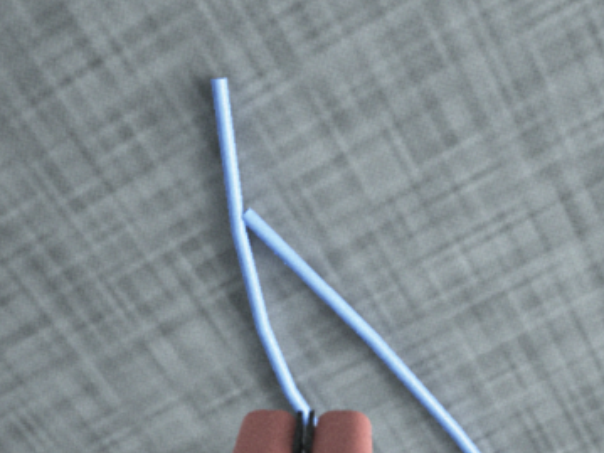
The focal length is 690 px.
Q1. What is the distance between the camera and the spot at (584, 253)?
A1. 28.7cm

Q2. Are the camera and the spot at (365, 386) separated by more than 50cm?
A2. nope

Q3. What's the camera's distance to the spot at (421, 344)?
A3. 30.3cm

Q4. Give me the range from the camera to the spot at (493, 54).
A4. 27.0cm

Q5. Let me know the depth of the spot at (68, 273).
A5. 30.6cm

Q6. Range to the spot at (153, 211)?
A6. 29.6cm

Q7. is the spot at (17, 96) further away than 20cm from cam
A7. yep

